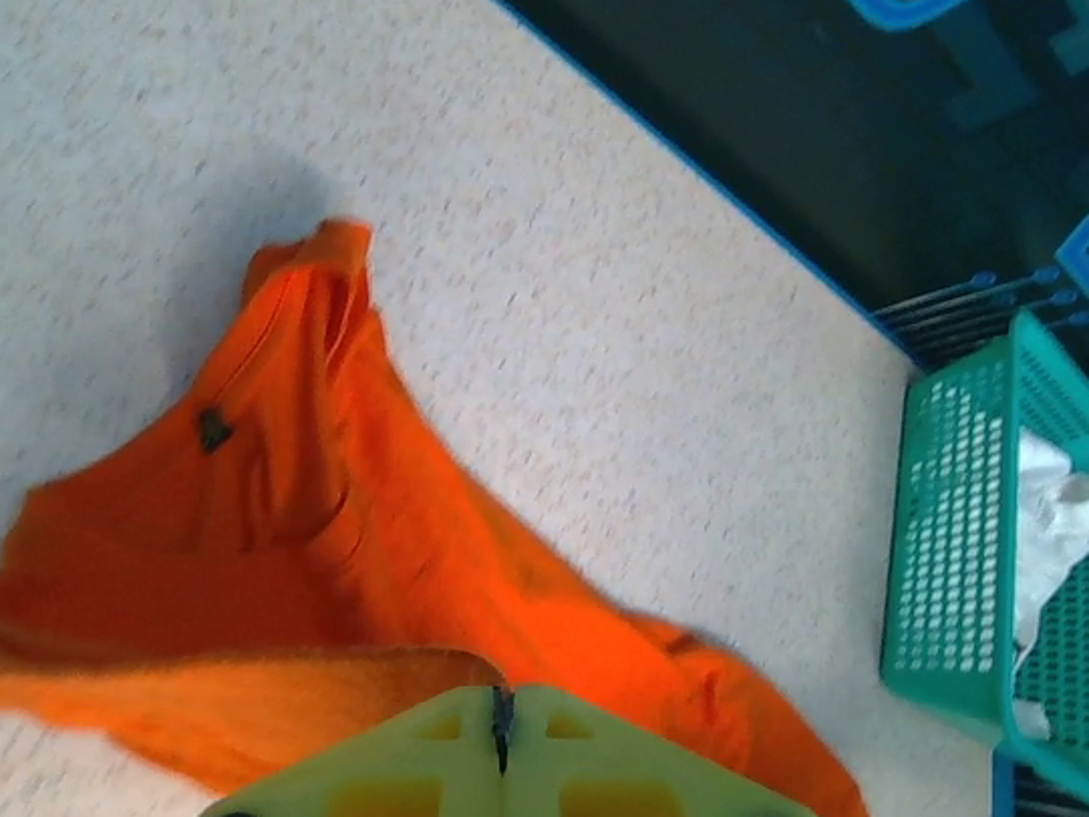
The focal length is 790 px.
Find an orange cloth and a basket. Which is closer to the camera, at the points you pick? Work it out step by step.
Orange cloth: at (280, 570), depth ~ 32.3 cm
Basket: at (947, 636), depth ~ 57.2 cm
Comparison: 32.3 < 57.2
Closer: orange cloth
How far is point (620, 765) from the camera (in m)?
0.071
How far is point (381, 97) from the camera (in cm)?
41.4
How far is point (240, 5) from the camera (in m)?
0.373
